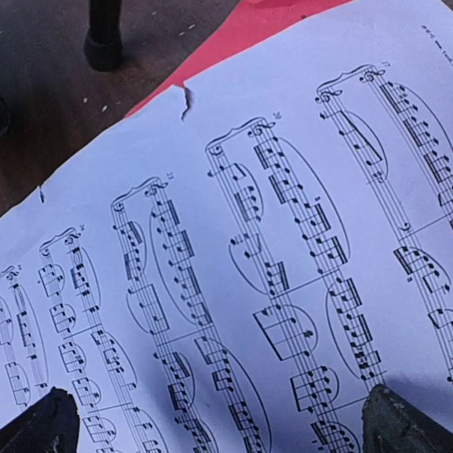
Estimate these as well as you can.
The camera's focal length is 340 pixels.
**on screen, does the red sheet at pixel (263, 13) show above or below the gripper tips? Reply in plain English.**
In the camera image, the red sheet at pixel (263, 13) is above the gripper tips.

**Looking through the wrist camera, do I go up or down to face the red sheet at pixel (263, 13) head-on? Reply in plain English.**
In this camera frame, the fingers aim at the red sheet at pixel (263, 13) once they move up.

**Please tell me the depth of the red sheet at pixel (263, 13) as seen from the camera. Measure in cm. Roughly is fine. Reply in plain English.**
In camera coordinates, the red sheet at pixel (263, 13) has a depth of 12 centimetres.

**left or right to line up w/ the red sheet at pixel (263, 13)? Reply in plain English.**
To reach the red sheet at pixel (263, 13), the hand has to go right.

